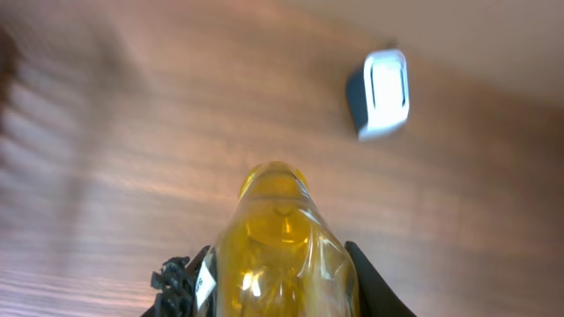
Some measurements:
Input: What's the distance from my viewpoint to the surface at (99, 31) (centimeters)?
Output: 42.7cm
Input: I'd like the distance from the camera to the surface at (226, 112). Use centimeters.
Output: 46.0cm
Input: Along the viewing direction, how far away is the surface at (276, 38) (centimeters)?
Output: 51.7cm
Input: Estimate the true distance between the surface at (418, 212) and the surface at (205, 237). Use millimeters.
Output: 380mm
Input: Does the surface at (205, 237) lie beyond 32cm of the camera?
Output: yes
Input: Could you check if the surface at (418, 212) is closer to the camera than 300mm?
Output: no
